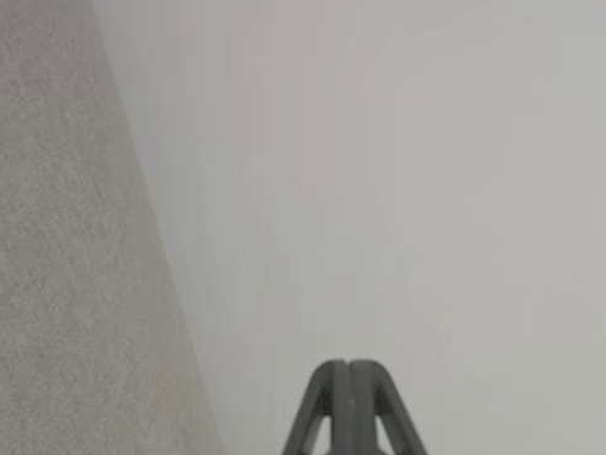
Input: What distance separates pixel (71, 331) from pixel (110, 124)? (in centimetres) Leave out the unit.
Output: 13.8
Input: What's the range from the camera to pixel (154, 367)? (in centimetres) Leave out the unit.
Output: 37.0
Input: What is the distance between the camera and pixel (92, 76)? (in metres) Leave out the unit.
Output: 0.360
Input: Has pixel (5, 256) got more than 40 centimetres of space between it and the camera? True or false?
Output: False
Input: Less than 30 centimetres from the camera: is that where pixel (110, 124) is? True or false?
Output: False
